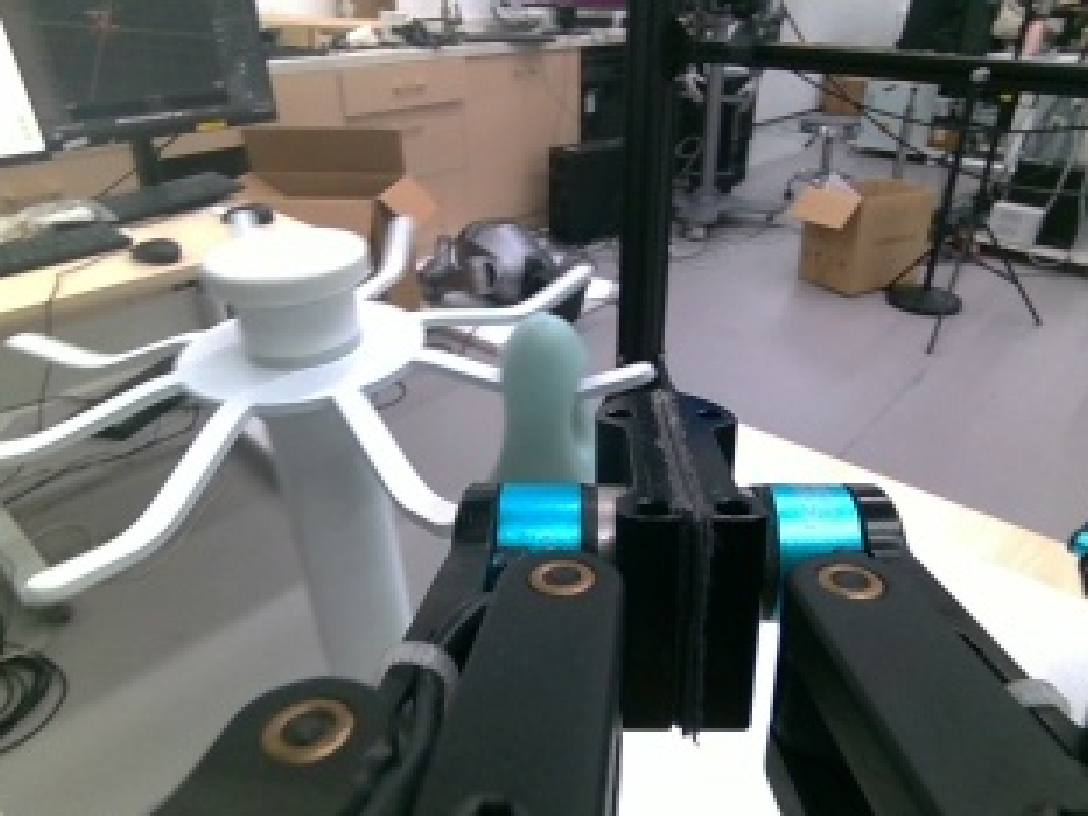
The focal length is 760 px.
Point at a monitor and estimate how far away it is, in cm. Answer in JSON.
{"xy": [145, 71], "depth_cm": 156.2}
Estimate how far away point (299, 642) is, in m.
1.447
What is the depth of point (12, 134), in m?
1.410
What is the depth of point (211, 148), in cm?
231.5
